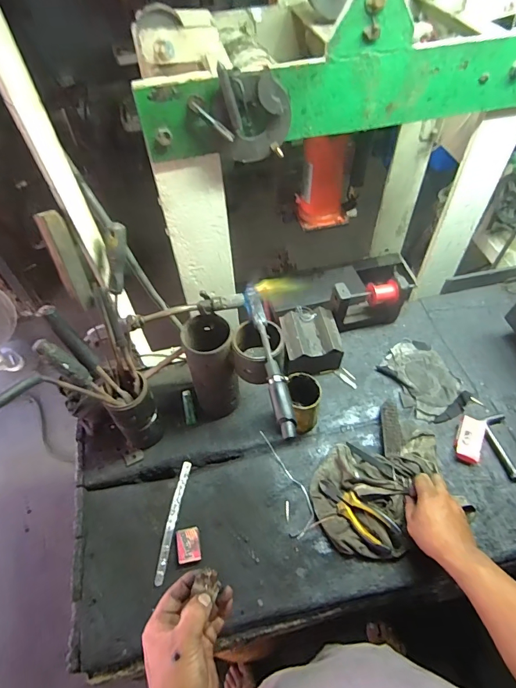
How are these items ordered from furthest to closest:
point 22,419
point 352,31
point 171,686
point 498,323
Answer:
point 22,419, point 498,323, point 352,31, point 171,686

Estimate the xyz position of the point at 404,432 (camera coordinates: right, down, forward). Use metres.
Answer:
(0.292, 0.176, 0.793)

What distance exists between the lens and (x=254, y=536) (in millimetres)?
720

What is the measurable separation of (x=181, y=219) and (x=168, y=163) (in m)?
0.132

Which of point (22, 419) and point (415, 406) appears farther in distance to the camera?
point (22, 419)

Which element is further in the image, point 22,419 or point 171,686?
point 22,419

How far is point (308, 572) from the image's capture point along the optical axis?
681 mm

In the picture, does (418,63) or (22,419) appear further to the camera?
(22,419)

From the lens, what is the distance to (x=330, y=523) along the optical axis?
711 mm

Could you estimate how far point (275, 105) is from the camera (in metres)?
0.663

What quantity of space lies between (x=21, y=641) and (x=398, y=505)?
1461mm

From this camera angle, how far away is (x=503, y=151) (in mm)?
888

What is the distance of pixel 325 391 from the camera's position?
88.3 cm

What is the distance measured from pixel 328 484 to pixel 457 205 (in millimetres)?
741

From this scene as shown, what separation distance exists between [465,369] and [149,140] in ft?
2.667

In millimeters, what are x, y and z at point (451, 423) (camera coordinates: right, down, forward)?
(407, 168, 839)

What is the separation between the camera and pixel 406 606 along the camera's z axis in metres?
1.255

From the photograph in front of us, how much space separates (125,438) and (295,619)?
0.453 metres

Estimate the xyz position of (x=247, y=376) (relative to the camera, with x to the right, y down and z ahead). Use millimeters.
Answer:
(-19, 56, 693)

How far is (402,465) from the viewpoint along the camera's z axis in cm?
71.0

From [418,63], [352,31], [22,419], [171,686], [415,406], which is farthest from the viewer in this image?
[22,419]

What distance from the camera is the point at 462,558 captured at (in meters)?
0.563

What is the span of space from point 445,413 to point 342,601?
1.391 ft
